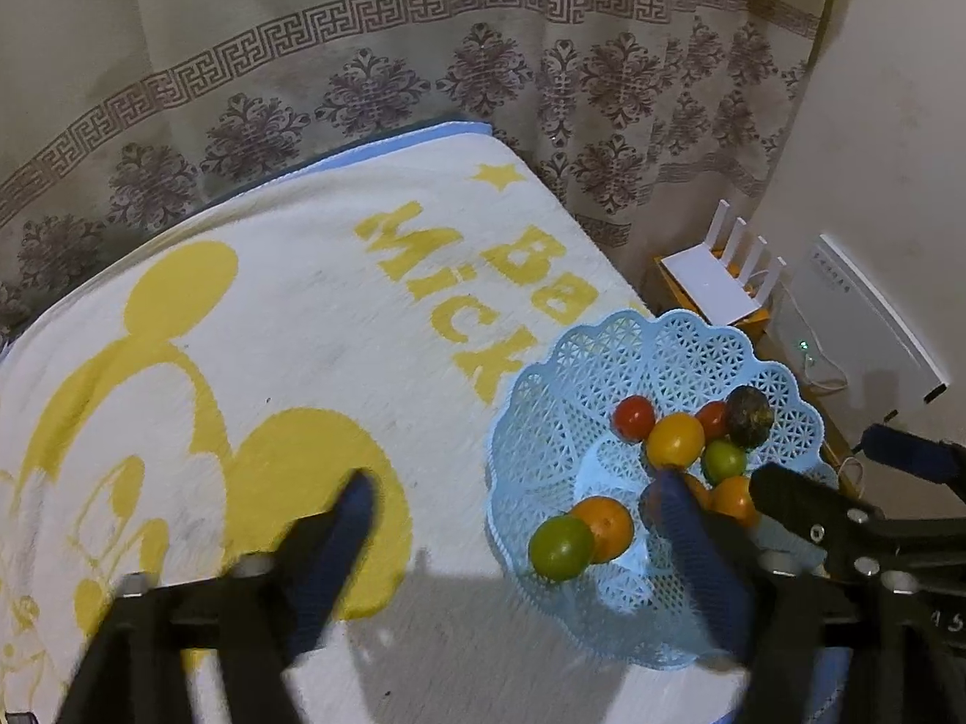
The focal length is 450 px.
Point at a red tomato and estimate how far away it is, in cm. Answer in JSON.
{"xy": [636, 414], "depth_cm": 27.5}
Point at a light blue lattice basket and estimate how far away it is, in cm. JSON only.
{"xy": [555, 451], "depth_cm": 27.1}
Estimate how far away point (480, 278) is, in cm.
36.1
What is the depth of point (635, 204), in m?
0.69
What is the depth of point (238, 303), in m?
0.35
